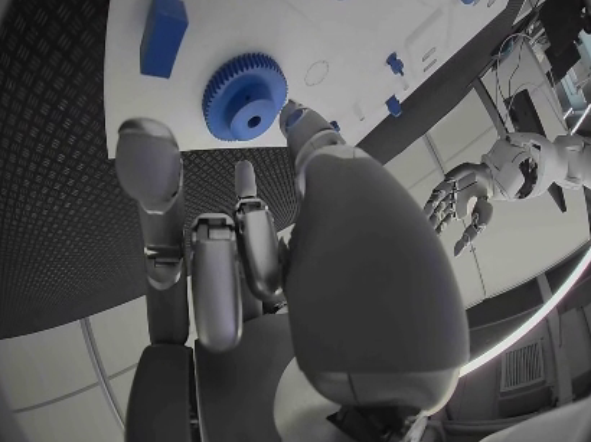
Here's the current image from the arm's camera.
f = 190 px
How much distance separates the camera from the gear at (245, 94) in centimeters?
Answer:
11.1 cm
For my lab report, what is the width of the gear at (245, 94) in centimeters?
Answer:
5.9 cm
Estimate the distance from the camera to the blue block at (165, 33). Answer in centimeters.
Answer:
4.9 cm
